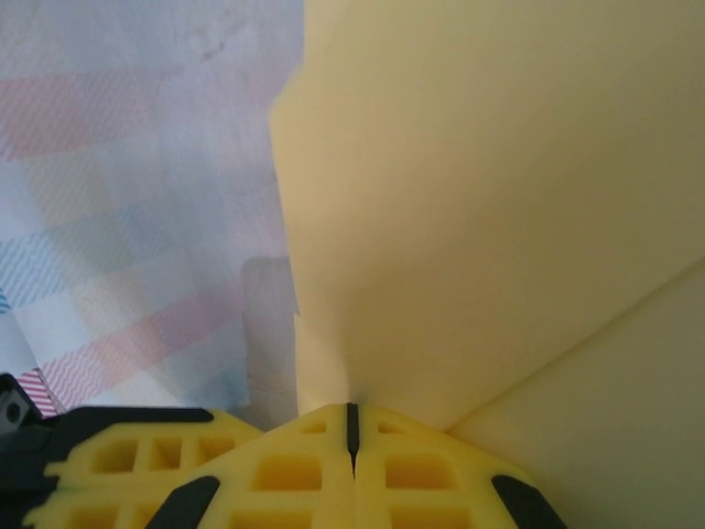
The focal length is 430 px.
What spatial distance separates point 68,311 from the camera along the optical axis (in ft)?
0.902

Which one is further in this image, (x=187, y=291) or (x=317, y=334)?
(x=187, y=291)

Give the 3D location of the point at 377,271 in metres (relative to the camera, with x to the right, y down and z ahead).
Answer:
(0.005, 0.001, 0.073)

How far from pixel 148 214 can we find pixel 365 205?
8.8 centimetres

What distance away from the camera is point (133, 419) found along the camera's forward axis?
4.65 inches

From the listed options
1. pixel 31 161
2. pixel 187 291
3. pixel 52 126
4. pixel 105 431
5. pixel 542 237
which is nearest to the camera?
pixel 542 237

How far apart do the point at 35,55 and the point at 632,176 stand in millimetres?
177

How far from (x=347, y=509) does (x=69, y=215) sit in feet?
0.621

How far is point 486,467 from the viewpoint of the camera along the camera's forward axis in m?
0.064

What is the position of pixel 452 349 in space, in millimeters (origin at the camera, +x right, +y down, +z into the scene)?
(17, 13, 69)

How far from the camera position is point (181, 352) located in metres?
0.158

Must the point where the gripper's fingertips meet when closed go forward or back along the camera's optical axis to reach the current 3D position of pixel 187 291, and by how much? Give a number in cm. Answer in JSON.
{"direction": "forward", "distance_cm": 4.0}

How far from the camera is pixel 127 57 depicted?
104 mm

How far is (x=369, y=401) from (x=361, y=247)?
0.113ft

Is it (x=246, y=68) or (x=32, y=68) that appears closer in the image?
(x=246, y=68)

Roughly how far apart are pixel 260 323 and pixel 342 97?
63 millimetres

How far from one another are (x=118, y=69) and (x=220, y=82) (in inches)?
1.77

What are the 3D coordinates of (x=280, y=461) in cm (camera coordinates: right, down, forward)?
(-1.1, 3.1, 6.9)

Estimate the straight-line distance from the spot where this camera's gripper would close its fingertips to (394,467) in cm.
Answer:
2.4

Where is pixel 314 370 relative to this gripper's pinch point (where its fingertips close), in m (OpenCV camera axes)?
(-0.009, -0.011, 0.007)

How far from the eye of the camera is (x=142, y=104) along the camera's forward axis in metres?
0.108

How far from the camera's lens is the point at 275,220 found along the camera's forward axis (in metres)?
0.089

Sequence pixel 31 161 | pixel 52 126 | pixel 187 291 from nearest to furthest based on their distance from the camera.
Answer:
1. pixel 187 291
2. pixel 52 126
3. pixel 31 161

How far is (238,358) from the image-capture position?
126mm

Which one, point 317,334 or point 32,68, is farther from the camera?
point 32,68

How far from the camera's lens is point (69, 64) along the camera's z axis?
0.128 meters

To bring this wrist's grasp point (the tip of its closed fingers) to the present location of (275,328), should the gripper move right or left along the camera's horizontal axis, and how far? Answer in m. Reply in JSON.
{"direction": "left", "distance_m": 0.019}
